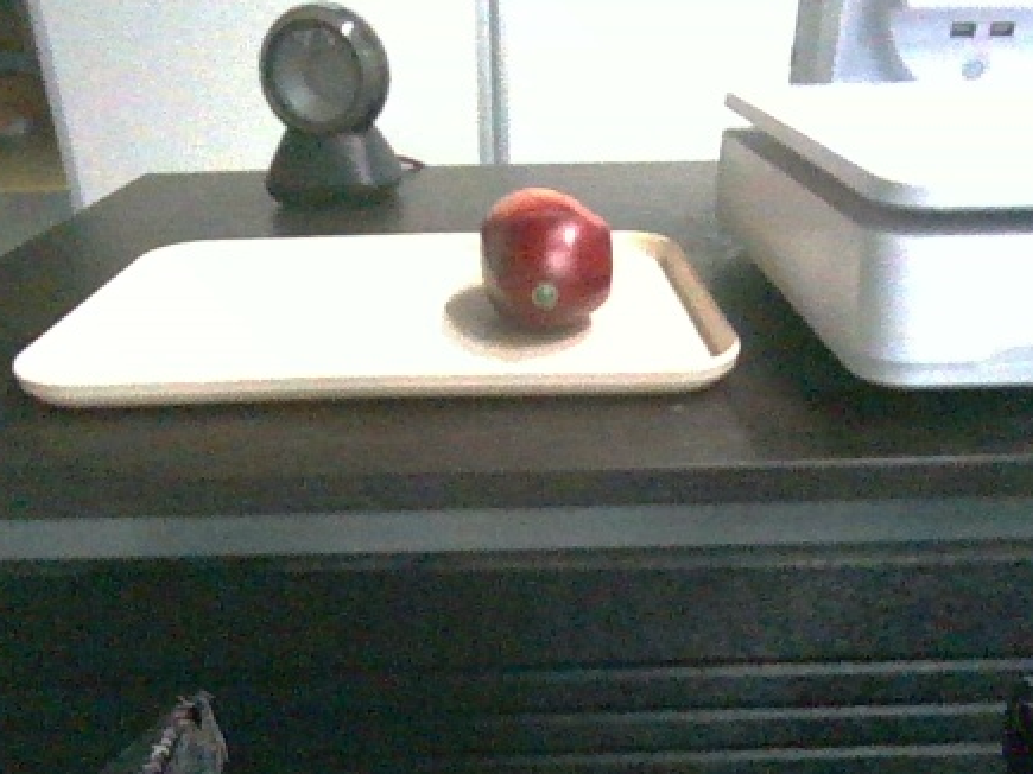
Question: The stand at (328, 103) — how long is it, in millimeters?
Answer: 132 millimeters.

